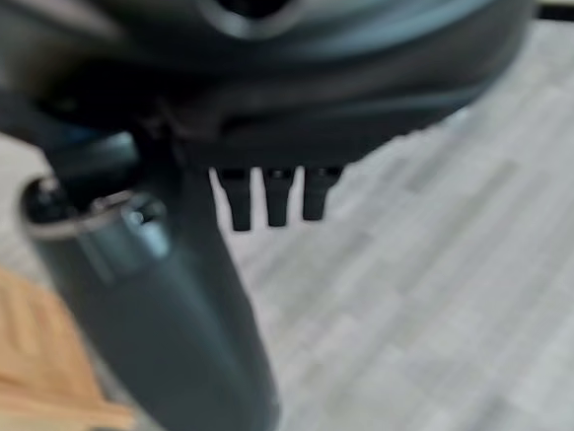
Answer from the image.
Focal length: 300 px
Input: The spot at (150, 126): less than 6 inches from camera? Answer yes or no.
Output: Yes.
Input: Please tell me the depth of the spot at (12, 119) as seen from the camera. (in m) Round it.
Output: 0.06 meters.
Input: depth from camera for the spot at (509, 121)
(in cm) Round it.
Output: 79 centimeters.
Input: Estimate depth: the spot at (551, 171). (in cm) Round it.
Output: 68 centimeters.
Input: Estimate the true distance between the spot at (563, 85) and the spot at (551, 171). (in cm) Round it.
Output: 29 centimeters.
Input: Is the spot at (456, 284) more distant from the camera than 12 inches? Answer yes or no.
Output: Yes.
